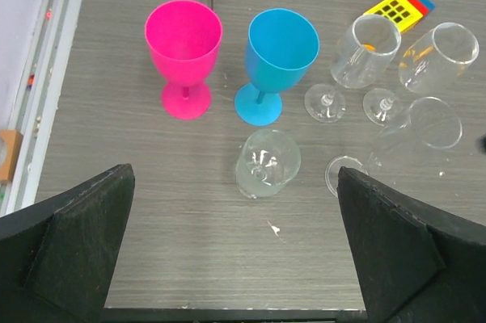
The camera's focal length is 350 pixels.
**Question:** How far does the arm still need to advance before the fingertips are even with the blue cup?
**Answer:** 11.5 inches forward.

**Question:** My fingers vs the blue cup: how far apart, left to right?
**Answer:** It's 2.3 inches right.

